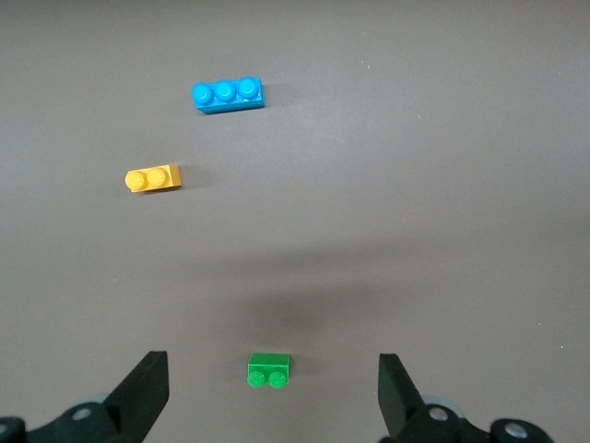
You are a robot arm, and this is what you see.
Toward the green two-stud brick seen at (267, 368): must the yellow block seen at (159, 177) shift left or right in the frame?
Right

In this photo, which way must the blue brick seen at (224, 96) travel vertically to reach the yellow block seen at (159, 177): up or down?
Down

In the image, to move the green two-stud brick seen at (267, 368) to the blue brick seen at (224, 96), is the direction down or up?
Up

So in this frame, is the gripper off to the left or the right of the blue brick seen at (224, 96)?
Right

